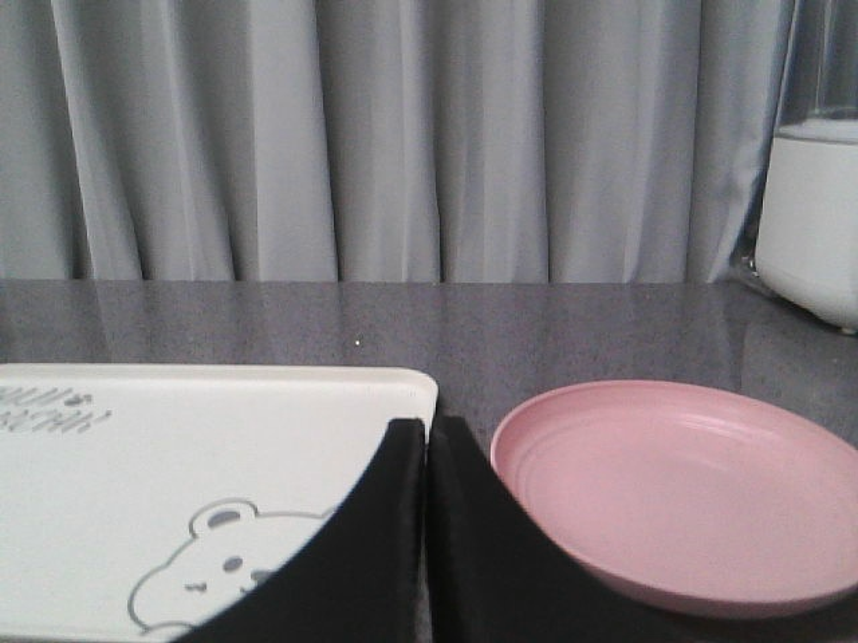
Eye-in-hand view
Query: What lateral correction lines the TCP up with the tray at 153,478?
Options: left: 15.9cm | right: 15.9cm
Result: left: 15.9cm
Query: left or right to line up w/ the pink plate at 707,501?
Options: right | left
Result: right
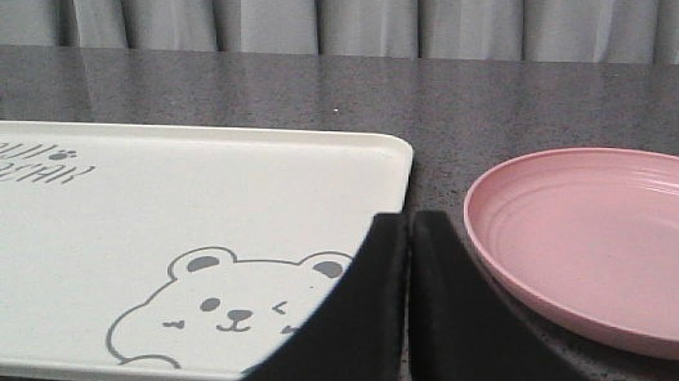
Query: What lateral correction lines the TCP up with the tray at 168,251?
Options: left: 13.5cm | right: 13.5cm
Result: left: 13.5cm
Query: left or right to line up w/ the pink plate at 660,255?
Options: left | right
Result: right
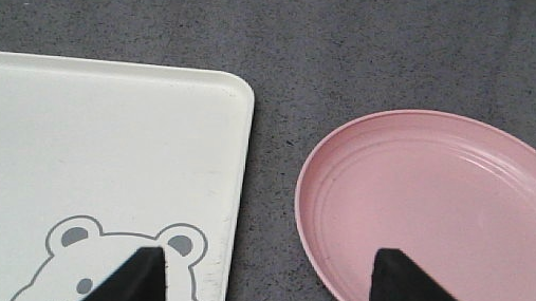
Query: What lateral correction lines the TCP up with the tray at 75,164?
Options: left: 14.1cm | right: 14.1cm
Result: left: 14.1cm
Query: left or right to line up w/ the pink plate at 442,187?
Options: right | left
Result: right
